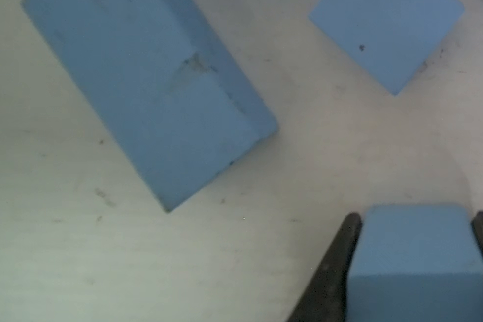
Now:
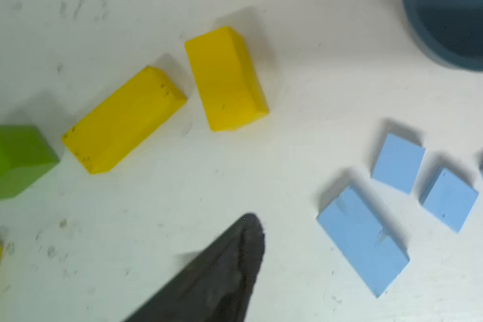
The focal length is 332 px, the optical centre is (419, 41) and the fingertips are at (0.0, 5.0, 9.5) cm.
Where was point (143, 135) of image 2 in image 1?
out of view
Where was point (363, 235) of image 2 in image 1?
[143, 54]
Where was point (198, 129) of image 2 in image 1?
out of view
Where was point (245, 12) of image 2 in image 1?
out of view
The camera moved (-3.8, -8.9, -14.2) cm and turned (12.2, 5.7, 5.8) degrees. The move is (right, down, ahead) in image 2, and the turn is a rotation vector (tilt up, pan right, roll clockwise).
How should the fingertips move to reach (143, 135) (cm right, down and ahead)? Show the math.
Same point in image 1: out of view, so can't triangulate
Depth ≈ 21.3 cm
Right of the camera ≈ -17.7 cm
Down from the camera ≈ 5.7 cm
Offset = (right, down, depth) - fingertips = (-17.7, 5.7, 21.3) - (0.0, 5.0, 9.5) = (-17.7, 0.7, 11.8) cm
Would the fingertips close on that exact spot? no
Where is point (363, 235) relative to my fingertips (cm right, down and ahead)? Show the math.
Same point in image 1: (143, 54)
Lens distortion: small
With the camera's turn undone = (143, 54) rotated by (-12.2, -5.7, -5.8) degrees = (75, 166)
Disparity in x = 75 - 363 = -288 px
Pixels from centre = 75 - 419 = -344 px
Depth = (focal length × move right - pixels from centre × move ahead) / disparity = (332 × (-3.8) - (-344) × (-14.2)) / (-288) = (-1261.6 - 4884.8) / (-288) = -6146.4 / (-288) = 21.3 cm
Right of the camera ≈ -3.6 cm
Down from the camera ≈ 11.6 cm
Offset = (right, down, depth) - fingertips = (-3.6, 11.6, 21.3) - (0.0, 5.0, 9.5) = (-3.6, 6.6, 11.8) cm
Would the fingertips close on that exact spot? no
